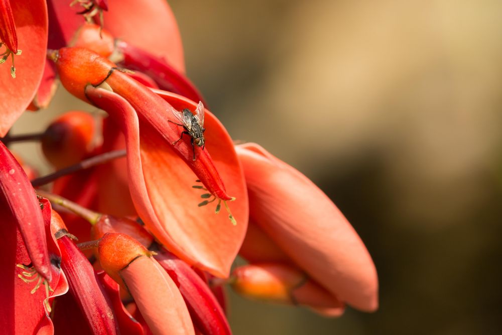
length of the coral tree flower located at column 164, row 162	4.4 centimetres.
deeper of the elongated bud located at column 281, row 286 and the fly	The elongated bud.
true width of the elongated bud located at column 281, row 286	0.8 centimetres.
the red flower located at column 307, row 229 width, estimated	1.7 centimetres.
